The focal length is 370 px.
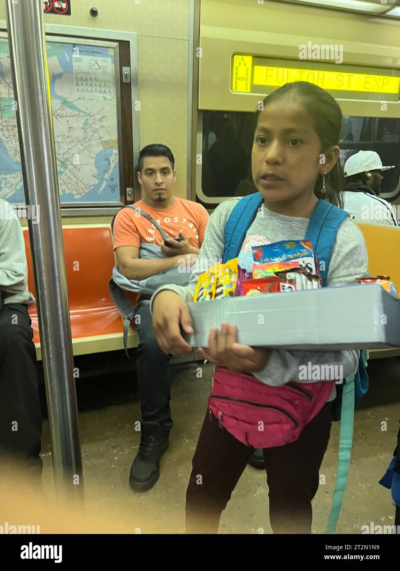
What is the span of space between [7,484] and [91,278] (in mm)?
2017

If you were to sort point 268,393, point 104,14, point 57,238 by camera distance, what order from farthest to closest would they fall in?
point 104,14, point 268,393, point 57,238

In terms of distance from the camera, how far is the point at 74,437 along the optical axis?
1.48 feet

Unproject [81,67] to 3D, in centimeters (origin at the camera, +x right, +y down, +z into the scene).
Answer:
(-68, -125, 212)

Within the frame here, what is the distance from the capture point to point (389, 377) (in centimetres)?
260

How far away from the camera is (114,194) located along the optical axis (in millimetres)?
2395

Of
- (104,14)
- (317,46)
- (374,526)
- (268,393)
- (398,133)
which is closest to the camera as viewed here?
(268,393)

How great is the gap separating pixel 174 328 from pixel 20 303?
4.49ft

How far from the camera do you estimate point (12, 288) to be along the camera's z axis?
1661mm

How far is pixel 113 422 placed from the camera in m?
2.06

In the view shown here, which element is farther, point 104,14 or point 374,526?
point 104,14

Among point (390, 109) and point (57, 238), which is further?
point (390, 109)

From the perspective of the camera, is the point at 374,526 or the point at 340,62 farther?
the point at 340,62

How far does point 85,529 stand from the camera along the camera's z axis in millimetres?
377

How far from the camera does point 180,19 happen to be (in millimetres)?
2221

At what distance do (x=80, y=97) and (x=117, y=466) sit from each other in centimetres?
202

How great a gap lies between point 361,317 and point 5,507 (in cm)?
39

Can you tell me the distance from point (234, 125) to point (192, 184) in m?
0.48

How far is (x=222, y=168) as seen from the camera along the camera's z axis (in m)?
2.61

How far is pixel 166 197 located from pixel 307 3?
162cm

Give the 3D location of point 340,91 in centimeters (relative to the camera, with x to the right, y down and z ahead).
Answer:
(99, -136, 260)

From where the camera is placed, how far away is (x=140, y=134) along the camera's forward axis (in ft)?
7.68
